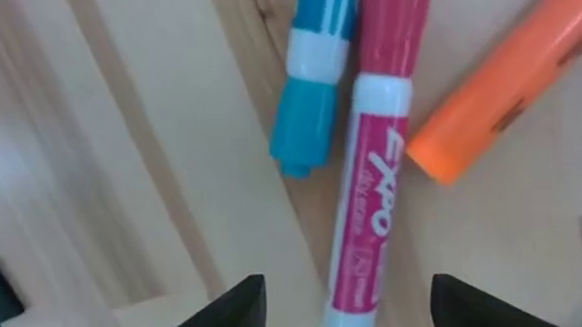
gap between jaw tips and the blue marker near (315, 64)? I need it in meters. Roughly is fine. The fingertips are 0.06m from the blue marker near (315, 64).
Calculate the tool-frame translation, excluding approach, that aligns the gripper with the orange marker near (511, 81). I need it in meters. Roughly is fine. The alignment correction needed for the orange marker near (511, 81) in the gripper's frame is 0.04m right and 0.05m up.
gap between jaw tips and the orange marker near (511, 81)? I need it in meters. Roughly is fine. The fingertips are 0.07m from the orange marker near (511, 81).
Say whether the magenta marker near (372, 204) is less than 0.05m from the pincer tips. Yep
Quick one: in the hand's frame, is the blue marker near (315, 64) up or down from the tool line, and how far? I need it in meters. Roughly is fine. In gripper coordinates, the vertical correction needed to align with the blue marker near (315, 64) is 0.06m up.
